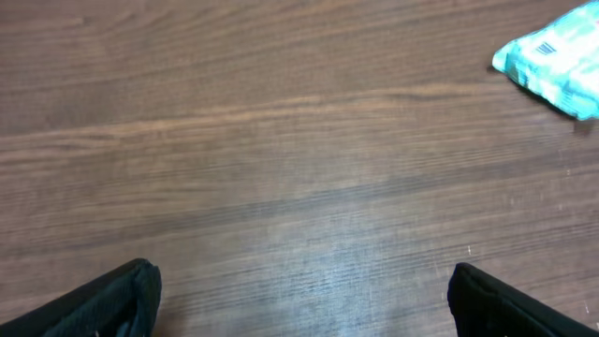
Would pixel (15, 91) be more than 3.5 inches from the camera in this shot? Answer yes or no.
Yes.
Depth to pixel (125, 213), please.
Approx. 6.0 inches.
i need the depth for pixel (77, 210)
Approx. 6.0 inches.
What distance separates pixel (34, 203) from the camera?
Approx. 6.1 inches.
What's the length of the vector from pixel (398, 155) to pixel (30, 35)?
Approx. 11.2 inches.
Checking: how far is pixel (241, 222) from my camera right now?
Approx. 6.1 inches.
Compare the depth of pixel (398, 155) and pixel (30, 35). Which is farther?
Pixel (30, 35).
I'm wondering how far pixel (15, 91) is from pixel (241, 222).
Approx. 7.0 inches.
